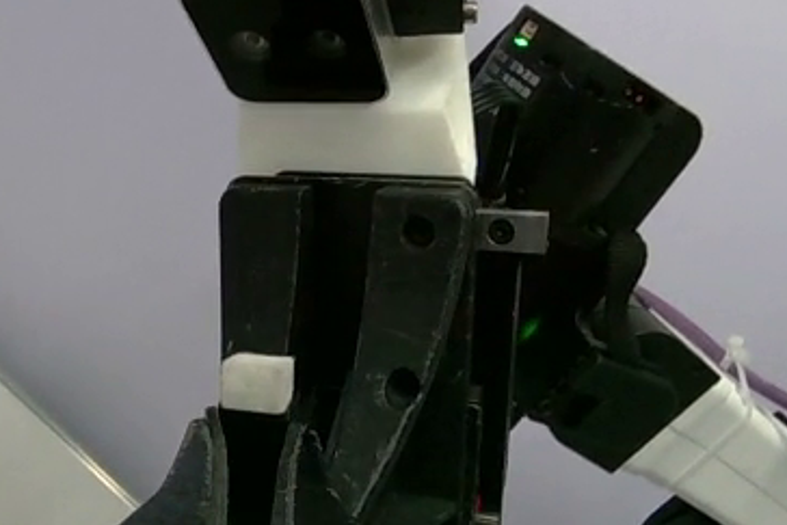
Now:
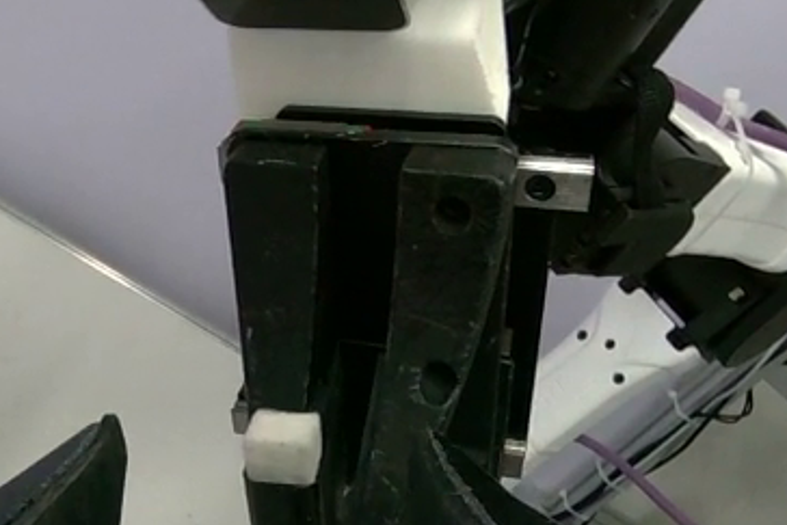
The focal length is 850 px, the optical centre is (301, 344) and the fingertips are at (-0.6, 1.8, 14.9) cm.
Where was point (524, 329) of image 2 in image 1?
[491, 387]
